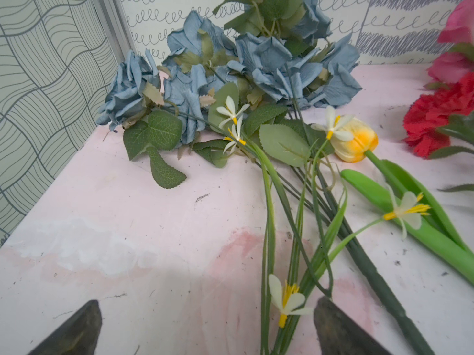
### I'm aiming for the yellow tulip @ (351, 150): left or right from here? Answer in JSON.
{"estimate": "right"}

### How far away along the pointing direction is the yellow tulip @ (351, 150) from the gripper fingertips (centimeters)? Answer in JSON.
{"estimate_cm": 12.4}

